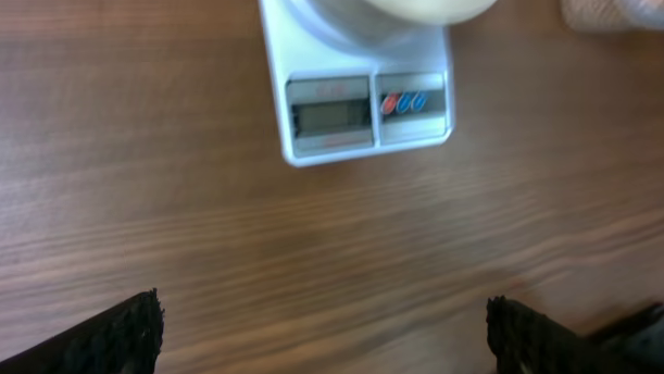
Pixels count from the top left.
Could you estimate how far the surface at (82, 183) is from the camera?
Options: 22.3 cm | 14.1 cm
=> 22.3 cm
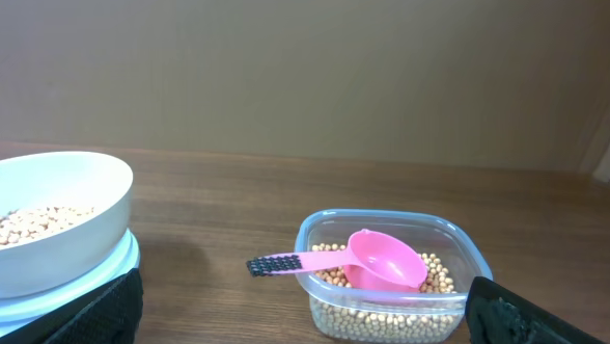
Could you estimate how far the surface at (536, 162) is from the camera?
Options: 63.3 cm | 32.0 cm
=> 63.3 cm
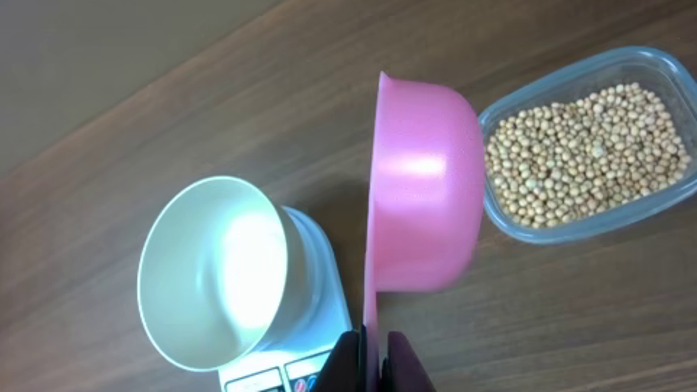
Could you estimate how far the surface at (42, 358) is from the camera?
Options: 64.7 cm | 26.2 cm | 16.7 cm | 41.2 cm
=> 64.7 cm
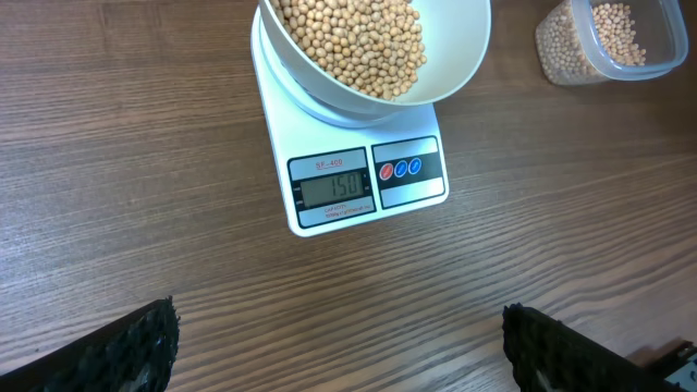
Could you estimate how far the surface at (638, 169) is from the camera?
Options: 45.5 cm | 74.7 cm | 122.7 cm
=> 45.5 cm
